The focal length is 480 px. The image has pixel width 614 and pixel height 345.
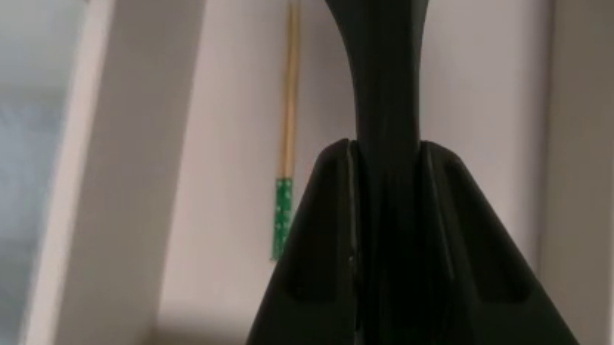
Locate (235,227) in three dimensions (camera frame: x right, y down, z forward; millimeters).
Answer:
(-64, 51, 449)

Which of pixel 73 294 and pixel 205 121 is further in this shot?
pixel 205 121

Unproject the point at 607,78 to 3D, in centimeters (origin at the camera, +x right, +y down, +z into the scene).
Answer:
(19.7, -6.2, 29.6)

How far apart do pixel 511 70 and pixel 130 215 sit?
35.4cm

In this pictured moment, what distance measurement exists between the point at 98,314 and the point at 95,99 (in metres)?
0.15

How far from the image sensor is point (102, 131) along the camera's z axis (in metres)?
0.34

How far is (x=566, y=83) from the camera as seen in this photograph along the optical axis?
36.6 centimetres

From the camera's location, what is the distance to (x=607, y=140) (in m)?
0.29

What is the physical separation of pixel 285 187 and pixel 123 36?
183 mm

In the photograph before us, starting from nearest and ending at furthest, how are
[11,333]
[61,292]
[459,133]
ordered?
[61,292]
[459,133]
[11,333]

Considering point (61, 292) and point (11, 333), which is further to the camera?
point (11, 333)

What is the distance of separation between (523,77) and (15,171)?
88.7 cm

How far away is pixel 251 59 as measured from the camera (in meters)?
0.47

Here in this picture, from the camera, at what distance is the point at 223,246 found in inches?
17.62

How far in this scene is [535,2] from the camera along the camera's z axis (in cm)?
42.8

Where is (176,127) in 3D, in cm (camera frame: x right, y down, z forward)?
(-11.4, -4.0, 43.8)

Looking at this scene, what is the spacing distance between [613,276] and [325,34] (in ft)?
1.06

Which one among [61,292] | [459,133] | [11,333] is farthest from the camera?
[11,333]

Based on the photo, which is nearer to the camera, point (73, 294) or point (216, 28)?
point (73, 294)

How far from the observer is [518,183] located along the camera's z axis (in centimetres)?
42.2

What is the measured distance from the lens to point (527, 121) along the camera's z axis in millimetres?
427

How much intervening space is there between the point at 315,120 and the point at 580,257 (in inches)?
9.94

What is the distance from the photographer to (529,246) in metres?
0.40
